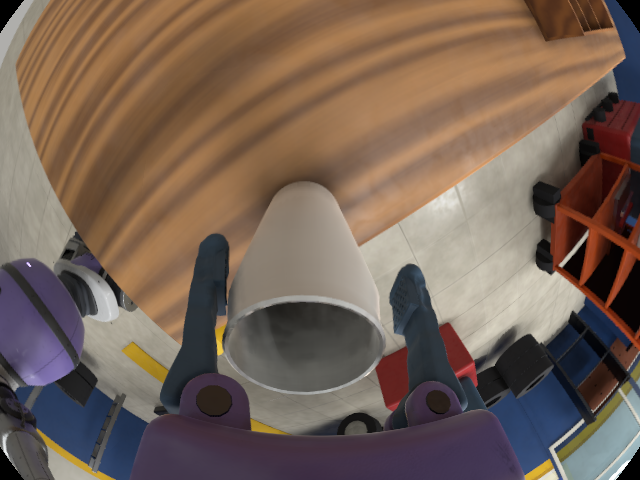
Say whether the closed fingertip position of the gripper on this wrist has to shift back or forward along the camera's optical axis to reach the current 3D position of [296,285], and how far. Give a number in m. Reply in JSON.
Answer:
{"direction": "back", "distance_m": 0.063}

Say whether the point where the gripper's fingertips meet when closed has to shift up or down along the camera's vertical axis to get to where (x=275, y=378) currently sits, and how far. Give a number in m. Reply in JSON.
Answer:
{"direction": "down", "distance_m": 0.049}

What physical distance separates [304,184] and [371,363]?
15.7 cm

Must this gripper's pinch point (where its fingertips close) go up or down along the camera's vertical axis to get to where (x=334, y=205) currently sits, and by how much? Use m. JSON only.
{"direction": "up", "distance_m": 0.044}

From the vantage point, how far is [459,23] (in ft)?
0.459

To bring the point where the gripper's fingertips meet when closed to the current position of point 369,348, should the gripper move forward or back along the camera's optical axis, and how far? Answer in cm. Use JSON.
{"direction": "back", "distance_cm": 4.2}

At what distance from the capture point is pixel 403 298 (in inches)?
4.47

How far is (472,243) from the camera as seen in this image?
125.7cm

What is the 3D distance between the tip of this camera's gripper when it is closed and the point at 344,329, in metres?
0.039

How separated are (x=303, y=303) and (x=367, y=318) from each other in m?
0.094

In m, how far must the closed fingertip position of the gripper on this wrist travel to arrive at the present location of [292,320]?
0.039

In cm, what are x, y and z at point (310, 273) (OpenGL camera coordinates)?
(-0.3, -1.1, -7.7)

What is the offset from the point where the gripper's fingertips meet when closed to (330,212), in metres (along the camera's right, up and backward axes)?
(0.009, 0.035, -0.006)

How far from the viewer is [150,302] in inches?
10.54

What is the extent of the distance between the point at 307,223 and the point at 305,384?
80mm

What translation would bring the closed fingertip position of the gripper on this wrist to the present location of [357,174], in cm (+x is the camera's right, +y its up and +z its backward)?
(3.9, 8.1, -8.0)

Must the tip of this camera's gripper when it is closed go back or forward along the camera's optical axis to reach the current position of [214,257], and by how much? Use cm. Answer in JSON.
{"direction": "back", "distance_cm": 3.1}

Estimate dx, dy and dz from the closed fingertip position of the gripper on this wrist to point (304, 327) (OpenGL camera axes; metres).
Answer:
(-0.007, -0.038, -0.004)

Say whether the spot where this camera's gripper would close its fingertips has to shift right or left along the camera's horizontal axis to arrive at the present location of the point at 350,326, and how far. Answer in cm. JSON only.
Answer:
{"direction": "right", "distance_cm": 2.0}

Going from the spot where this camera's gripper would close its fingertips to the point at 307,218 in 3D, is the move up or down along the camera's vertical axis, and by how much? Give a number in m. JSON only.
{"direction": "up", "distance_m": 0.029}
